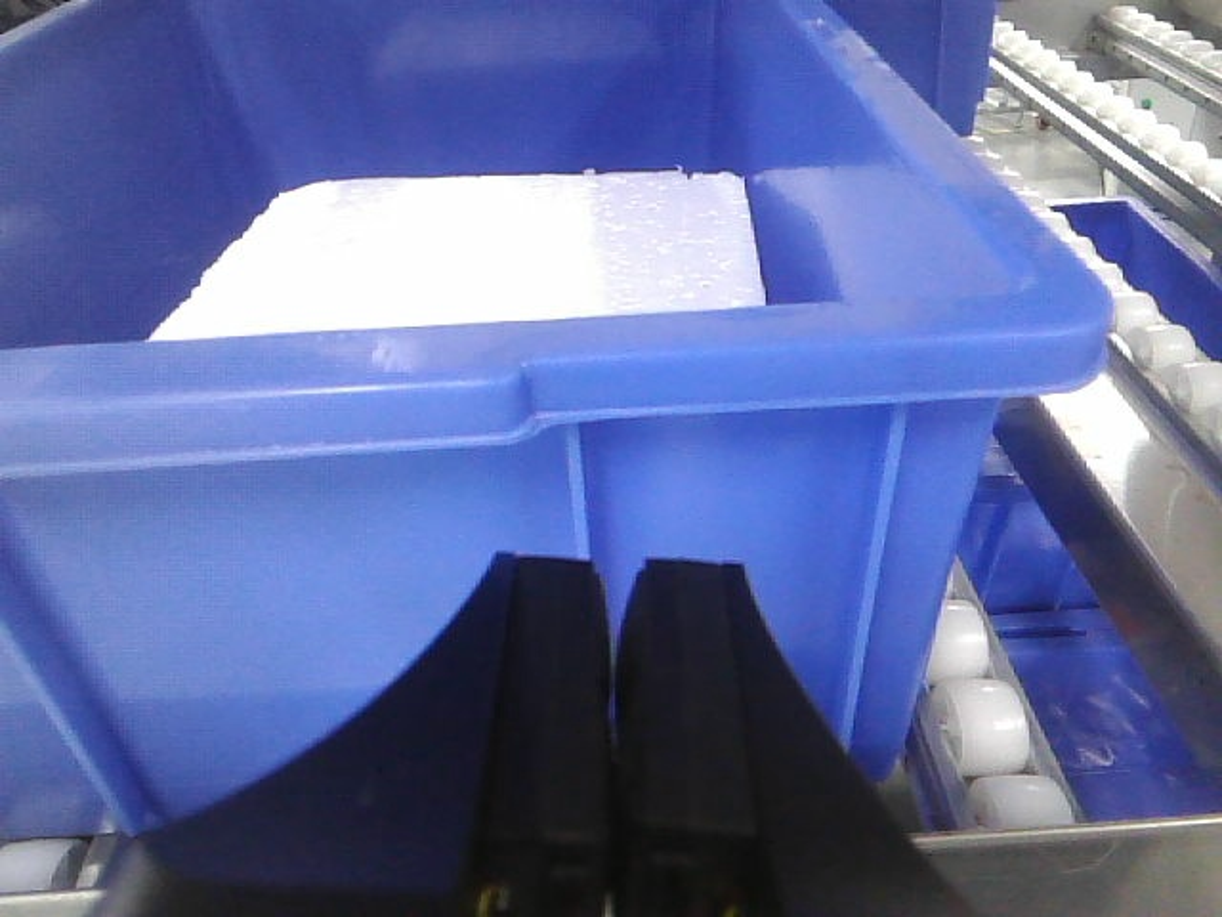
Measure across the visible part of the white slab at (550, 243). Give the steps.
True size ≈ 24.5 cm
Endpoints: (214, 262), (752, 233)
Size in the image = sqrt((752 - 214)^2 + (262 - 233)^2) = 539 px
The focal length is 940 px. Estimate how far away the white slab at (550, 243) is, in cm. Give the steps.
Depth = focal length * true size / size in the image = 940 * 24.5 / 539 = 42.7 cm
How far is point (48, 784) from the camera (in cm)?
26.5
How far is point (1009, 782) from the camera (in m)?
0.28
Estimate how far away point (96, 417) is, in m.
0.16
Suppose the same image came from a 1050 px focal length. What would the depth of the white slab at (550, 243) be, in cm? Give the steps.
Depth = focal length * true size / size in the image = 1050 * 24.5 / 539 = 47.7 cm
